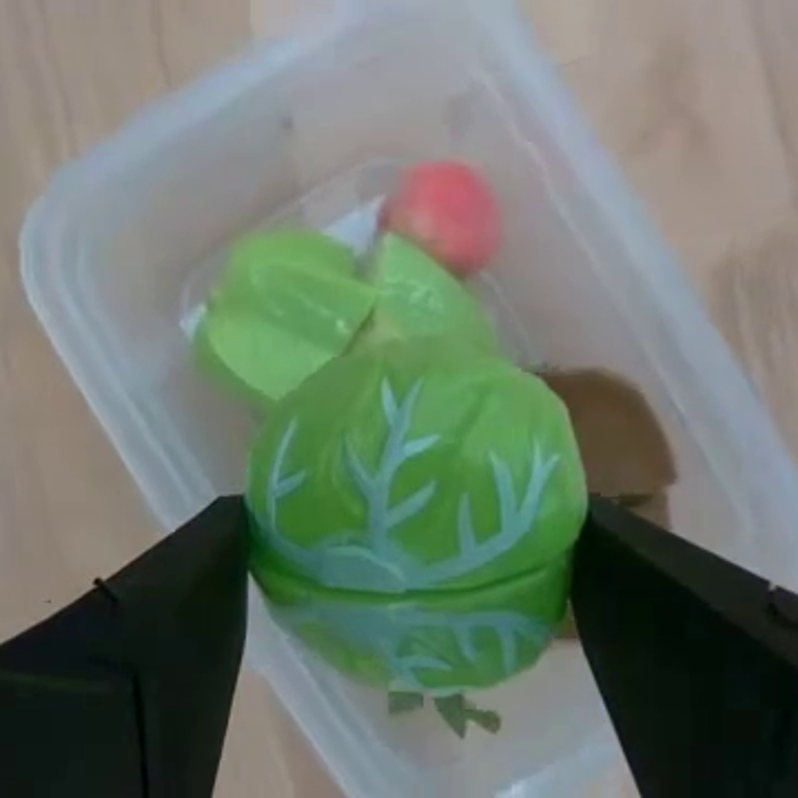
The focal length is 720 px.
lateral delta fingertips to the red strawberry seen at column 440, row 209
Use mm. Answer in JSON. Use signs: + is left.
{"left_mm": -14}
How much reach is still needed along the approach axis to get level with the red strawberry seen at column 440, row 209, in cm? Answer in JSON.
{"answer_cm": 8.4}
